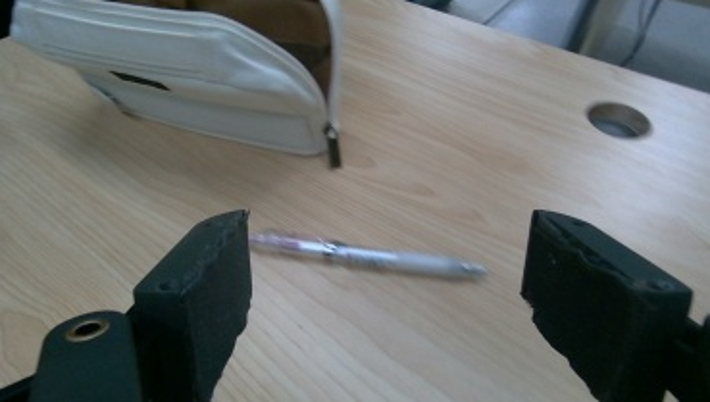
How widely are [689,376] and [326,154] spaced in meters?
0.270

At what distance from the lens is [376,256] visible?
25.4cm

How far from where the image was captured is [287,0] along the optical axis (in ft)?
0.920

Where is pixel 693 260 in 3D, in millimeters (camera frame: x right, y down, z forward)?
(206, 36, 252)

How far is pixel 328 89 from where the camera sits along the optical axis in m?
0.294

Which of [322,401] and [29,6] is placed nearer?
[322,401]

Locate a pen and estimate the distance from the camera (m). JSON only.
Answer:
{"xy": [370, 256], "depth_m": 0.254}

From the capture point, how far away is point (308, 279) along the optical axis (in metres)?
0.246

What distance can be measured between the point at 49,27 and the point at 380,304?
25.4 centimetres

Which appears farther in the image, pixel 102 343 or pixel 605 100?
pixel 605 100

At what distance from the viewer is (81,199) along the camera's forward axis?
11.36 inches

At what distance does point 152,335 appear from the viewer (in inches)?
2.62

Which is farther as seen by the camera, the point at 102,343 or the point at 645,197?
the point at 645,197

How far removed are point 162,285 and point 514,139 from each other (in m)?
0.309

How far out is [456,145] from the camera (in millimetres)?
323

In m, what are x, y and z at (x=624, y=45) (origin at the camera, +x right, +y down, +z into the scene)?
(0.987, -0.571, 1.540)

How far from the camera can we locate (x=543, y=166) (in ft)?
1.006

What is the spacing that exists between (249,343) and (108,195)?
0.157 meters
